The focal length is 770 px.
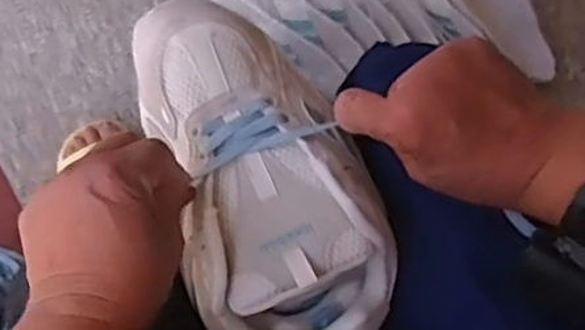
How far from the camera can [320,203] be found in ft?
1.327

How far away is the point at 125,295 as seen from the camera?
1.147ft

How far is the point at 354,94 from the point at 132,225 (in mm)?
133

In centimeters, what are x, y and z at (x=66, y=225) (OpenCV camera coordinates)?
(-10.7, 2.9, 35.8)

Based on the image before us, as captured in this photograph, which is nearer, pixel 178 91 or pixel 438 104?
pixel 438 104

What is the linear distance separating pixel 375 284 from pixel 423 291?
0.029 m

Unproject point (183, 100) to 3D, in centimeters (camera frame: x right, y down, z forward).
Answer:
(-6.4, -3.8, 44.9)

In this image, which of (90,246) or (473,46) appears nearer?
(90,246)

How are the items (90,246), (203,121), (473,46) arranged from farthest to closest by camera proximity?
(203,121) > (473,46) > (90,246)

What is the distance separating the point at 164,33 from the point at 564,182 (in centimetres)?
23.7

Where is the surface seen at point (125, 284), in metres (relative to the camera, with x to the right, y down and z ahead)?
(-0.077, 0.055, 0.350)

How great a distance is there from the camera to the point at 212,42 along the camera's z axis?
44.8 centimetres

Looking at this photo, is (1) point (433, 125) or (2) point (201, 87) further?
(2) point (201, 87)

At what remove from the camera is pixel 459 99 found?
1.240 feet

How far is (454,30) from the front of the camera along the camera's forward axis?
0.909 meters

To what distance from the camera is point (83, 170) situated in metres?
0.362

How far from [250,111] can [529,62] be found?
2.088 ft

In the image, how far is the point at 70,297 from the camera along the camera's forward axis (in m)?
0.343

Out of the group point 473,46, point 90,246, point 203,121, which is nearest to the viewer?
point 90,246

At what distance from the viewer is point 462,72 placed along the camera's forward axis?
384 mm

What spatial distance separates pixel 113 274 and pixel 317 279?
104 millimetres

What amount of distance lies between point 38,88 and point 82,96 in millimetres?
57

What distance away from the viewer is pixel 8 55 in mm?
990
